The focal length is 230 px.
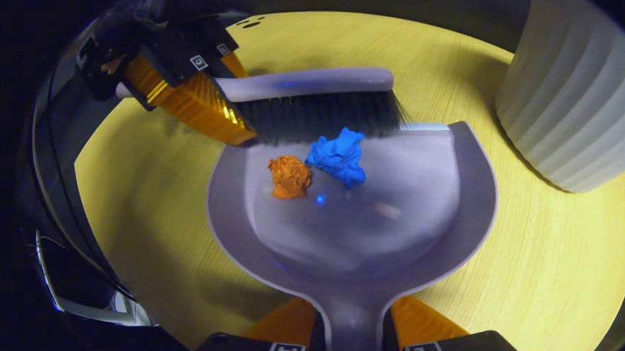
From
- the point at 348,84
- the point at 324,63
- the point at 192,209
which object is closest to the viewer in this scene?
the point at 348,84

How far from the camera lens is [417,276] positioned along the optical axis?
104 millimetres

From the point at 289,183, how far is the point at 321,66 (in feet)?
0.678

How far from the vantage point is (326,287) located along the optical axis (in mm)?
119

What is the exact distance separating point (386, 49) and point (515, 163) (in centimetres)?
26.2

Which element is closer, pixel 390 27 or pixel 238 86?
pixel 238 86

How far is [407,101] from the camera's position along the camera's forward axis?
0.213 m

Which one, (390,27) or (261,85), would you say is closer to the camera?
(261,85)

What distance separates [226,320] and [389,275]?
13.1cm

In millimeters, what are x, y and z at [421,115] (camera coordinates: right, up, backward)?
(105, 69, -198)

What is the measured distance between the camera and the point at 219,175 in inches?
6.23

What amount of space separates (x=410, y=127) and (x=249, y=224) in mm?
155

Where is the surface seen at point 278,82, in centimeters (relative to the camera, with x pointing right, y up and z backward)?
(-2.5, 7.1, -14.0)

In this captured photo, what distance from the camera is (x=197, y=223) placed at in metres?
0.182

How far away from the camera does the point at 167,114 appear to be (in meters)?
0.298

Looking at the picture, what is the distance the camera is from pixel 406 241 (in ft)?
0.440

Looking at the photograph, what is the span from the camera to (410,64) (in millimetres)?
254

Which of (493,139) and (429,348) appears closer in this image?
(429,348)

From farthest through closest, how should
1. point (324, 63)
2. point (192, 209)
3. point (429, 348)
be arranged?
point (324, 63) → point (192, 209) → point (429, 348)

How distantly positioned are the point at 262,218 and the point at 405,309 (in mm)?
121

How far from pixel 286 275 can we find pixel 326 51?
1.115 ft

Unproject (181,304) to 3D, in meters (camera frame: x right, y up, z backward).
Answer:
(-0.123, -0.122, -0.143)

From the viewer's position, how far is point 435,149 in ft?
0.535
